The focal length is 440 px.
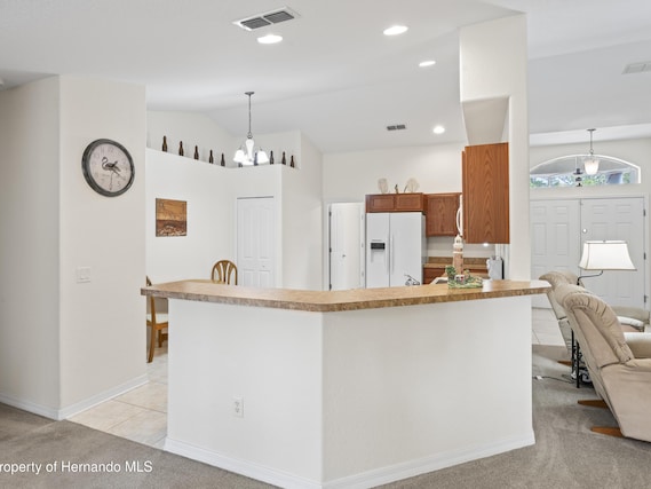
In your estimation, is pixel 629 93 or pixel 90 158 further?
pixel 629 93

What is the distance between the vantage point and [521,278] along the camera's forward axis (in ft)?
9.96

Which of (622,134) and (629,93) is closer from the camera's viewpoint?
(629,93)

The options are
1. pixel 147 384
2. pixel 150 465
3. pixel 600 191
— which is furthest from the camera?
pixel 600 191

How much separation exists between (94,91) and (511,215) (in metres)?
3.31

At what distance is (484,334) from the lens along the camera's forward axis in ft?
8.56

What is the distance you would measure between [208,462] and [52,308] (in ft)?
5.74

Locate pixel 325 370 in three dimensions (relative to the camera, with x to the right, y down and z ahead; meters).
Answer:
(0.00, 0.63, 2.19)

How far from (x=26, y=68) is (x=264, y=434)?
300 cm

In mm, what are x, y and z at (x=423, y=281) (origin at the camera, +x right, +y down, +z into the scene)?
(1504, 562, 6805)

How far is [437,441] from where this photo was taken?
8.15 feet

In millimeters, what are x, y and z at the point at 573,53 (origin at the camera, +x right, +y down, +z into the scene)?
(2173, -1676, 3936)

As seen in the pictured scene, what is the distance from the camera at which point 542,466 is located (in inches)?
98.8

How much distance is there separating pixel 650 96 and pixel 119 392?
623 centimetres

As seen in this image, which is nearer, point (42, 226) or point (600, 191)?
point (42, 226)

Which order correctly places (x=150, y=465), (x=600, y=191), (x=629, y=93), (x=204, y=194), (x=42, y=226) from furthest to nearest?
1. (x=600, y=191)
2. (x=204, y=194)
3. (x=629, y=93)
4. (x=42, y=226)
5. (x=150, y=465)

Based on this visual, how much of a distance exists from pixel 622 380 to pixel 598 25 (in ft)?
8.03

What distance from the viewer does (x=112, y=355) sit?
140 inches

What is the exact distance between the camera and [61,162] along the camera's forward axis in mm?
3201

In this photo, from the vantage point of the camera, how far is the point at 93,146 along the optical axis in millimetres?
3397

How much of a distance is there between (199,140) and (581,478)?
566 centimetres

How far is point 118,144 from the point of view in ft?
11.8

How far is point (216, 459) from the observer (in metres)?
2.48
